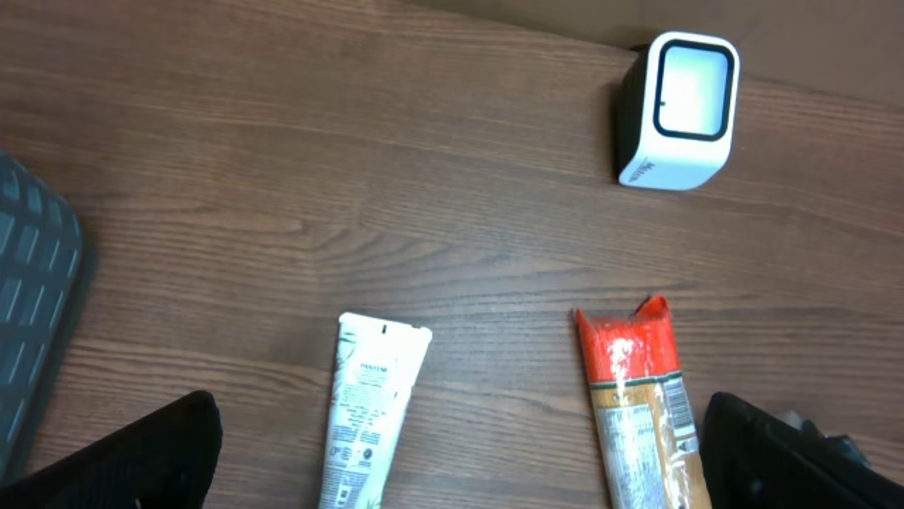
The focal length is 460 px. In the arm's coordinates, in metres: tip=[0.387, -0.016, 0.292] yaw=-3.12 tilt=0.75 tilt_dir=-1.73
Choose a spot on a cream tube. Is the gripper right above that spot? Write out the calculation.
Cream tube: at (382, 348)
Going straight down, the gripper lands at: (395, 394)
Offset right in the image: about -0.012 m
Offset up in the image: about 0.035 m
Image right, in the arm's axes = (cos(yaw), sin(yaw)) = (cos(-3.12), sin(-3.12)) = (-1.000, -0.022)
Image up, in the arm's axes = (-sin(yaw), cos(yaw)) = (0.022, -1.000)
Move = offset right * image right + offset up * image up = -0.012 * (-1.000, -0.022) + 0.035 * (0.022, -1.000) = (0.013, -0.035) m
Target = tip + move = (0.387, -0.016) + (0.013, -0.035) = (0.400, -0.051) m
Length of the move = sqrt(0.013^2 + (-0.035)^2) = 0.037 m
Lined up (within 0.02 m)? 0.037 >= 0.02, so no
